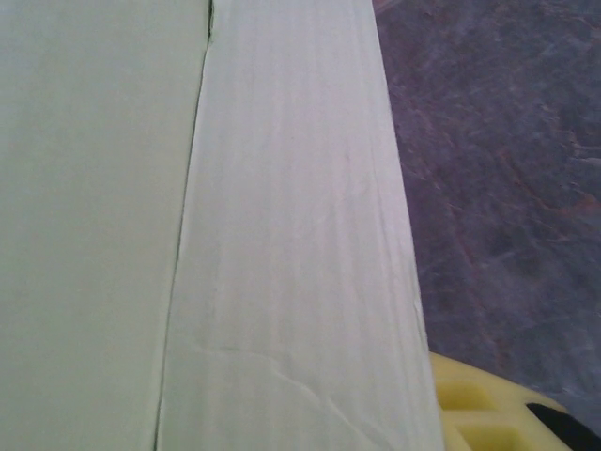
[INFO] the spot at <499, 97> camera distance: 0.29 m
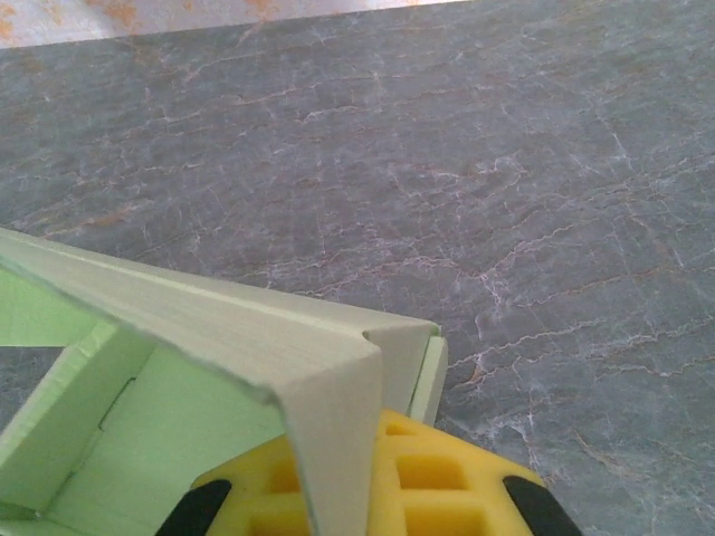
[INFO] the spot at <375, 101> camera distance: 0.32 m
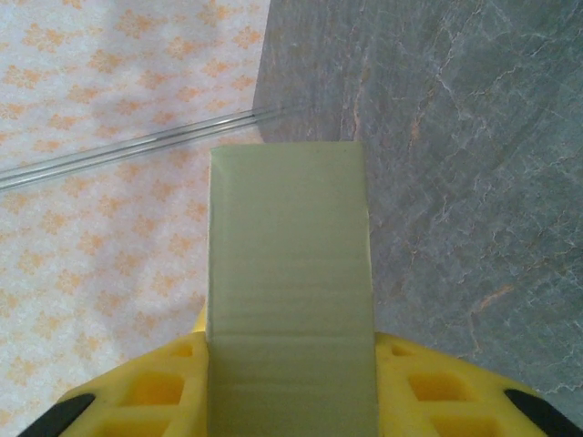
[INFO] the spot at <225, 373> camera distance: 0.08 m
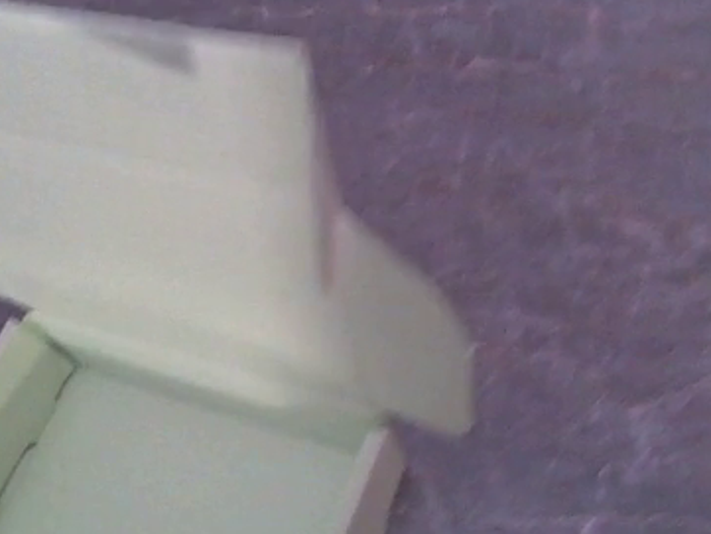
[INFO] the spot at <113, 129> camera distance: 0.18 m
